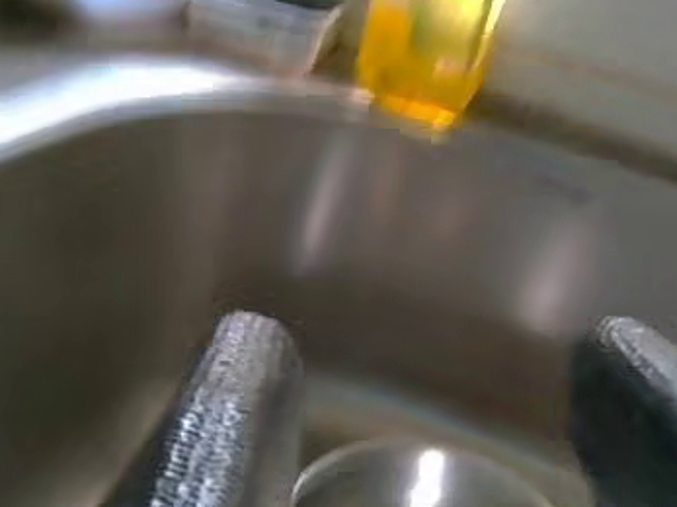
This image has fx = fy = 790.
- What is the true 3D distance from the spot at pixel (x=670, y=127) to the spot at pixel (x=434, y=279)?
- 15.9 cm
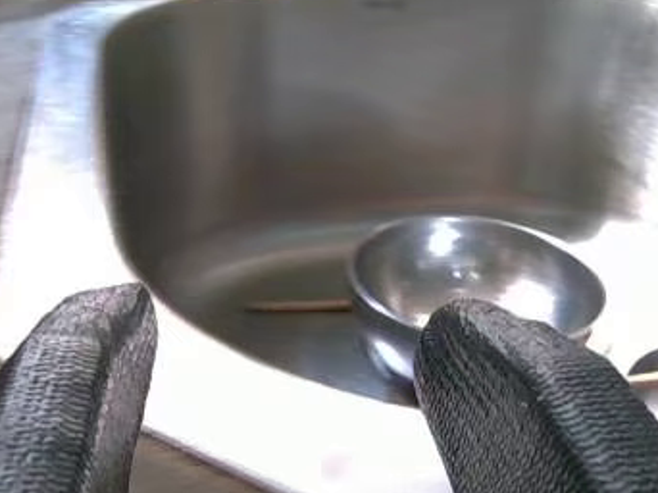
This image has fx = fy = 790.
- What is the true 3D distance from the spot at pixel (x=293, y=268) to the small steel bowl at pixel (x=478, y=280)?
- 12.4 cm
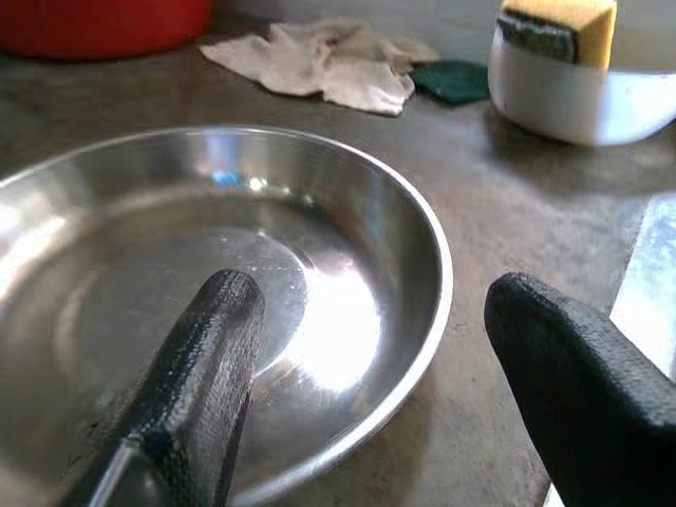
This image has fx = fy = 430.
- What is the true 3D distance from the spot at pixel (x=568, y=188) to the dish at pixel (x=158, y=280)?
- 22.8 cm
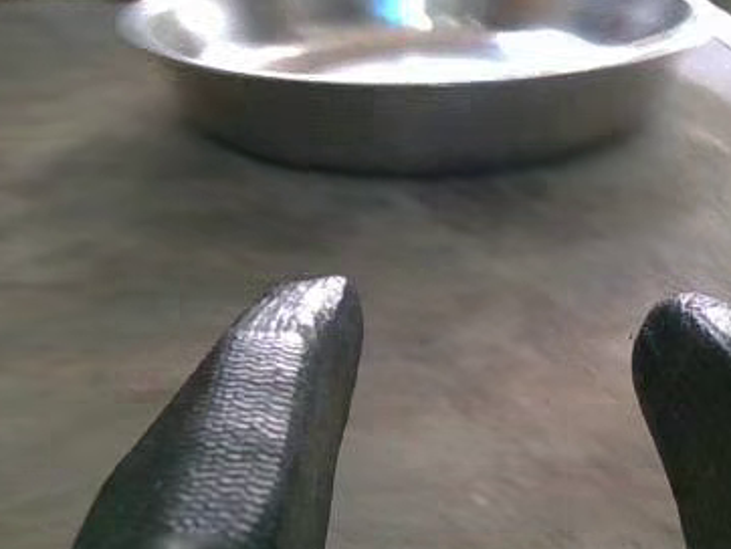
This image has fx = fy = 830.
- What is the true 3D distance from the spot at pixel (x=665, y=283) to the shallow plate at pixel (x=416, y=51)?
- 18.2 cm
